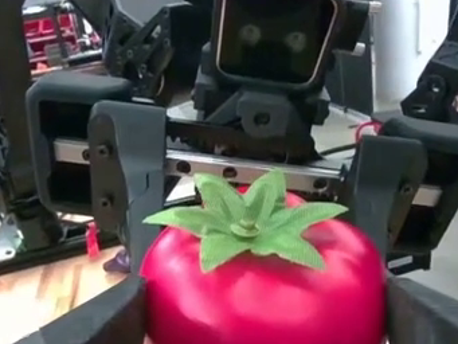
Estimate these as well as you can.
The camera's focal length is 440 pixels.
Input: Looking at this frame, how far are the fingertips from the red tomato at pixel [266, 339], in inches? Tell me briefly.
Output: The red tomato at pixel [266, 339] sits 0.8 inches from the gripper's fingertips.
